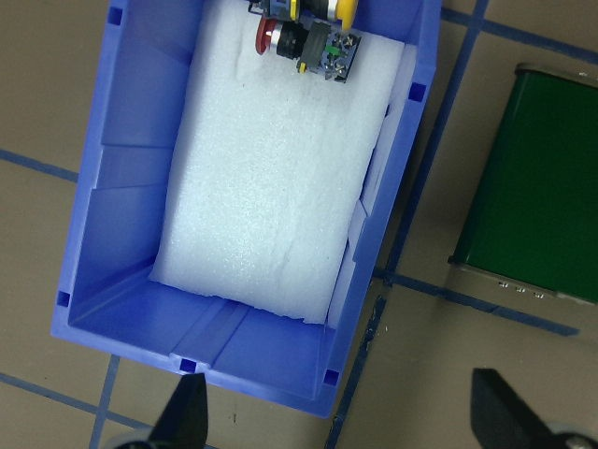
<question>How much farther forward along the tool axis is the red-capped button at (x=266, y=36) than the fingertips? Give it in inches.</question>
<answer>Close to 7.6 in.</answer>
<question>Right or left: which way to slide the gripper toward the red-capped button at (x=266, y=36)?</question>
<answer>From what I can see, left.</answer>
